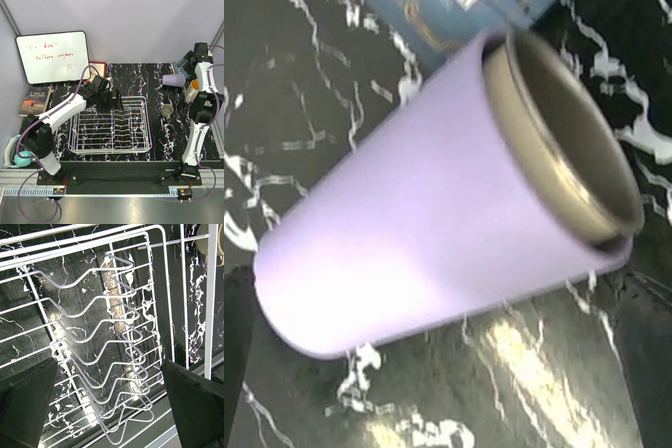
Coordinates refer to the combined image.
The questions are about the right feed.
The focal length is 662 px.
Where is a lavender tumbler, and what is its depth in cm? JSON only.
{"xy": [431, 204], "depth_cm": 20.0}
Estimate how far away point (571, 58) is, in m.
0.252
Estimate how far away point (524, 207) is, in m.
0.182
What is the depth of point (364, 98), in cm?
28.7
